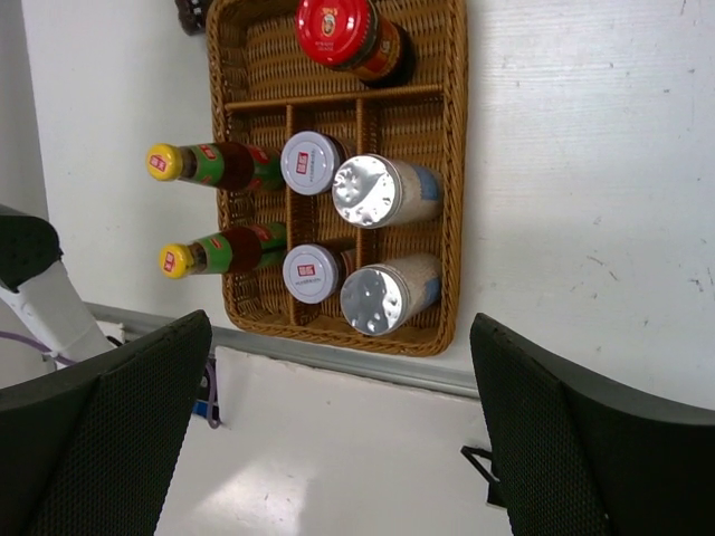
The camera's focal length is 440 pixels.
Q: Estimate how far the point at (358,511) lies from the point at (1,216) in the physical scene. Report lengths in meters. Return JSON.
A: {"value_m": 0.543}
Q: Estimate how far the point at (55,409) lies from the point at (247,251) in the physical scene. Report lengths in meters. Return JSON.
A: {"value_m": 0.402}
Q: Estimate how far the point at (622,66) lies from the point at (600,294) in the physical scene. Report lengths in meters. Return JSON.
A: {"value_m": 0.214}
